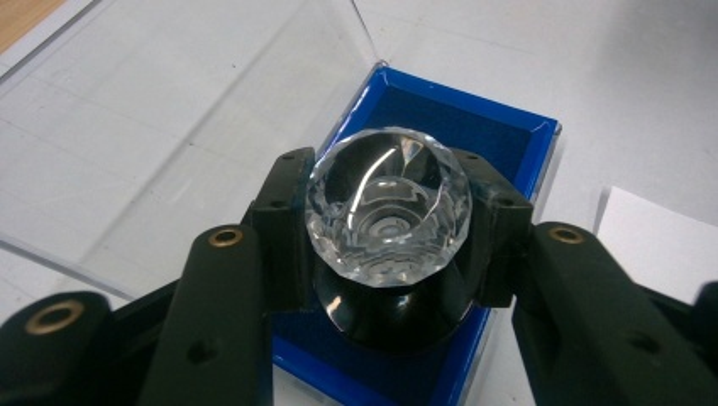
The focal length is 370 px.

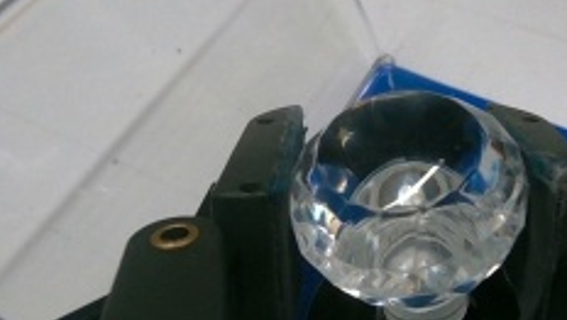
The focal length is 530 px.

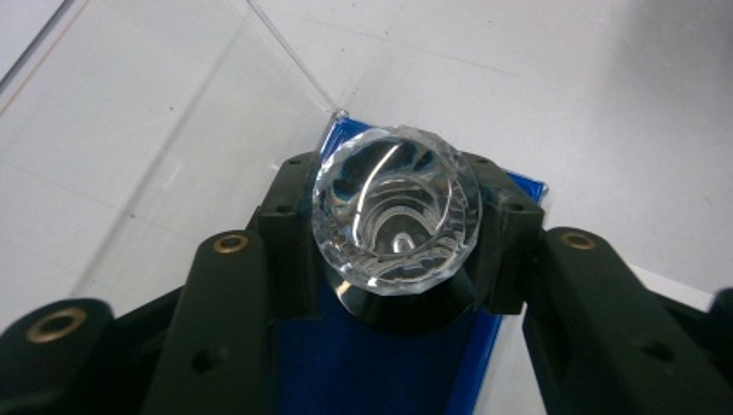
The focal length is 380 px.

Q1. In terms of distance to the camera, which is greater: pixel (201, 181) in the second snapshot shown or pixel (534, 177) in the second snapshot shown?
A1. Pixel (201, 181) in the second snapshot shown

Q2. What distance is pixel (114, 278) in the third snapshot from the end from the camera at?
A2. Roughly 15.2 centimeters

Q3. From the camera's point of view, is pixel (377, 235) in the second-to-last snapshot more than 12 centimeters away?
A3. No

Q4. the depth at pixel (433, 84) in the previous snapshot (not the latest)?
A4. Roughly 17.3 centimeters

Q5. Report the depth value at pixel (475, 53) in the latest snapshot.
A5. Roughly 17.3 centimeters

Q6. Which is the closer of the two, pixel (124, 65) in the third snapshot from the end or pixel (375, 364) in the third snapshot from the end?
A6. Pixel (375, 364) in the third snapshot from the end

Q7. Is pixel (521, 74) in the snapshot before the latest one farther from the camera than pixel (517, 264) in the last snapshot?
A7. Yes

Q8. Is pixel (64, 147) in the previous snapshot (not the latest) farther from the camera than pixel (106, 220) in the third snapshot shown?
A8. Yes

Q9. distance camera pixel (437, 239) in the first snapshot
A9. Roughly 8.2 centimeters

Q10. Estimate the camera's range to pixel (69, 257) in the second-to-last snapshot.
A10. Roughly 17.9 centimeters

